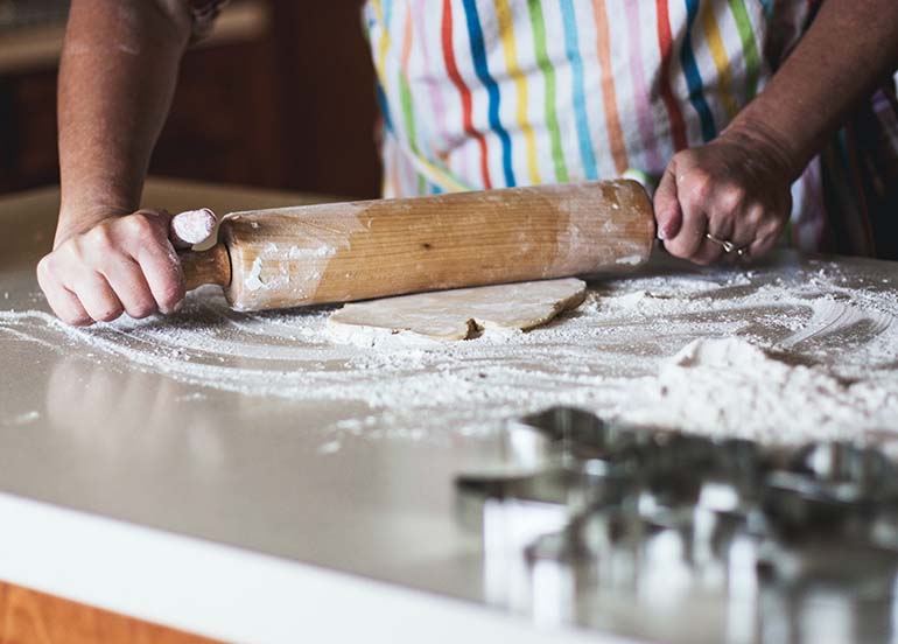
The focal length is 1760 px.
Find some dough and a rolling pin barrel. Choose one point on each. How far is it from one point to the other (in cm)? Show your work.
Dough: at (463, 310), depth: about 110.1 cm
Rolling pin barrel: at (427, 244), depth: about 113.1 cm
Offset across the image: about 4.9 cm
Depth offset = 113.1 - 110.1 = 3.0 cm
Distance = sqrt(offset across the image^2 + depth offset^2) = sqrt(4.9^2 + 3.0^2) = 5.7 cm
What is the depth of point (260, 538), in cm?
81.5
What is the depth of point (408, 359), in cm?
102.3
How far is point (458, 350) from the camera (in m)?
1.040
